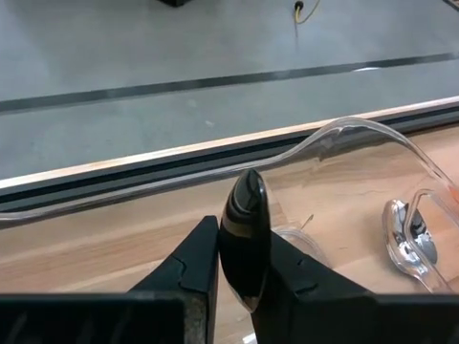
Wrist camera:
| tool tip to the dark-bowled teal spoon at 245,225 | 2.7 centimeters |
